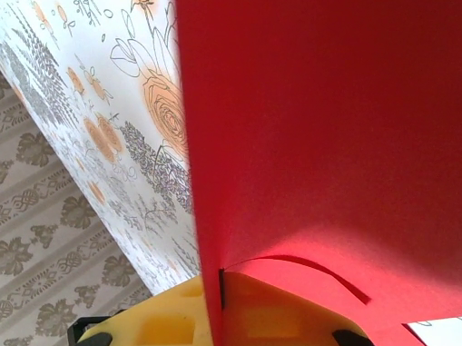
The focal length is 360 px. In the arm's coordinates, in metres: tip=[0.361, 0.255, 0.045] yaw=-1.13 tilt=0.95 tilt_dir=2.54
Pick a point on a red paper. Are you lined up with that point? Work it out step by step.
Red paper: at (332, 118)
Going straight down, the gripper lands at: (277, 240)
Error right in the picture ≈ 0.002 m
Error up in the picture ≈ 0.046 m
Picture right, in the arm's axes = (cos(yaw), sin(yaw)) = (cos(-1.13), sin(-1.13)) = (0.427, -0.904)
Picture up, in the arm's axes = (-sin(yaw), cos(yaw)) = (0.904, 0.427)
Move = error right × picture right + error up × picture up = 0.002 × (0.427, -0.904) + 0.046 × (0.904, 0.427) = (0.042, 0.018) m
New position = tip + move = (0.361, 0.255) + (0.042, 0.018) = (0.403, 0.273) m
Length of the move = √(0.042² + 0.018²) = 0.046 m
Lined up (within 0.02 m)? 0.046 ≥ 0.02, so no
